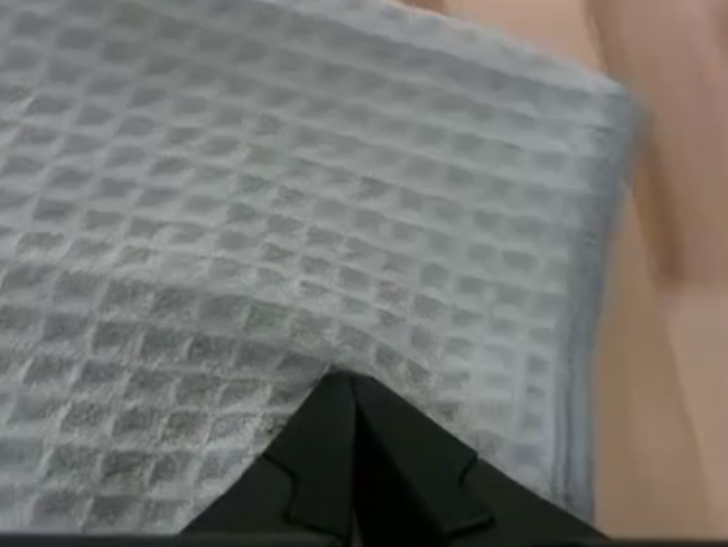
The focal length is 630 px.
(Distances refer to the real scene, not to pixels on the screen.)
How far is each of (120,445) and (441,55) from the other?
0.323 feet

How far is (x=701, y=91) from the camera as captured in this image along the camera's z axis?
16.9cm

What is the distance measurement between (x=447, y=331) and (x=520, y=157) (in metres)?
0.041

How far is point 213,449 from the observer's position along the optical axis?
9.8 cm

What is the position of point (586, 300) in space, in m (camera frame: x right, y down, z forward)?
(0.043, 0.005, 0.127)

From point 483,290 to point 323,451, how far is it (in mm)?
57

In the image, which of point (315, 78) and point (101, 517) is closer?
point (101, 517)

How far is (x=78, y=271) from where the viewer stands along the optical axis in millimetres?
99

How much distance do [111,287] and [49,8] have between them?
0.053m

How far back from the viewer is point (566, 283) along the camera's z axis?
4.99 inches

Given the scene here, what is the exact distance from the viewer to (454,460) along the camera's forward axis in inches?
2.91

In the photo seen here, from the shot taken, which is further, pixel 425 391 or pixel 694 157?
pixel 694 157

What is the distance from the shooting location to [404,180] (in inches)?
4.95

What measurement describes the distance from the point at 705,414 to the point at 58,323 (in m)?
0.124

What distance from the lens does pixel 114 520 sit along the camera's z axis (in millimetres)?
91

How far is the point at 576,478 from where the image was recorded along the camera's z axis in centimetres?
11.5

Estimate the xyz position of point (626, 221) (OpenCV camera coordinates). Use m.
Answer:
(0.056, -0.011, 0.143)

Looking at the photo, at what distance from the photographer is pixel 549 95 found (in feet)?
0.455

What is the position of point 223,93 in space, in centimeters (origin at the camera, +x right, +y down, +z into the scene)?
(-2.7, -3.4, 12.0)

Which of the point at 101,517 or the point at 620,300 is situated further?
the point at 620,300

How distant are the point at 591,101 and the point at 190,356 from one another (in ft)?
0.327
